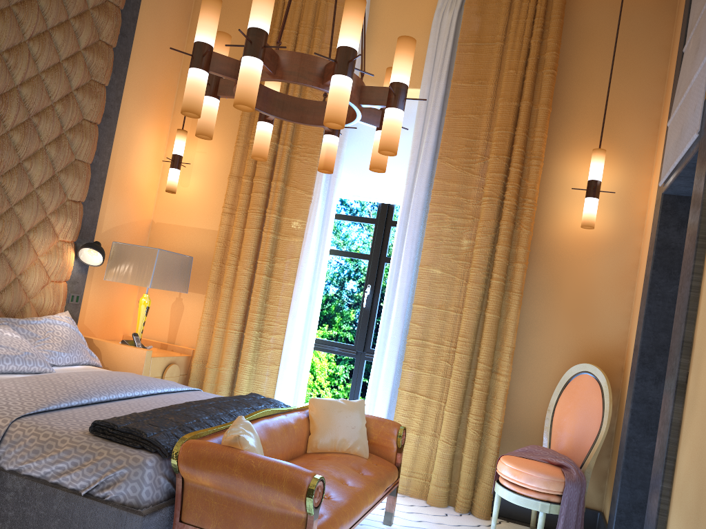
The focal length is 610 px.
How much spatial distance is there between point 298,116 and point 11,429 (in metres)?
1.97

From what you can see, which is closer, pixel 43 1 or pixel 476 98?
pixel 43 1

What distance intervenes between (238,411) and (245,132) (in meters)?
2.57

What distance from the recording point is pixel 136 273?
4502 mm

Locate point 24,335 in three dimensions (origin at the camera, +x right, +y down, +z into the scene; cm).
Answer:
(-209, 37, 389)

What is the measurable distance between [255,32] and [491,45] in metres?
2.56

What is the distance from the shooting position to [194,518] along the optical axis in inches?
94.5

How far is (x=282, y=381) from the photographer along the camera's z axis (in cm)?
464

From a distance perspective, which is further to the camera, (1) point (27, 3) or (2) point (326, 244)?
(2) point (326, 244)

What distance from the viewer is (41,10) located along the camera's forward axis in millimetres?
3885

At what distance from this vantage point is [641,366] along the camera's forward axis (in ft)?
10.9

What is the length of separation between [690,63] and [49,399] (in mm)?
3546

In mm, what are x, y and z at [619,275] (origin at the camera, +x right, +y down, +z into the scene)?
(1815, -10, 4164)

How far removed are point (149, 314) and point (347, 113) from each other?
300 cm

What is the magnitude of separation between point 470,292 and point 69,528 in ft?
9.21

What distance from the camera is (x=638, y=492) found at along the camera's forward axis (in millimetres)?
3278

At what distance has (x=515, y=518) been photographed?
4.19 m

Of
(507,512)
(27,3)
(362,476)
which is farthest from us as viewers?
(507,512)

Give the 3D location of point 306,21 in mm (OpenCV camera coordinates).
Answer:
(-371, -2045, 4872)

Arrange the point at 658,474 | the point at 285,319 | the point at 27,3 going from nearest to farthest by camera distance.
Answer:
the point at 658,474, the point at 27,3, the point at 285,319

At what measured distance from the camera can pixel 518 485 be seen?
3.61 m

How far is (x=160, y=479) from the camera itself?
7.94 feet

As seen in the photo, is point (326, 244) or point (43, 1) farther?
point (326, 244)
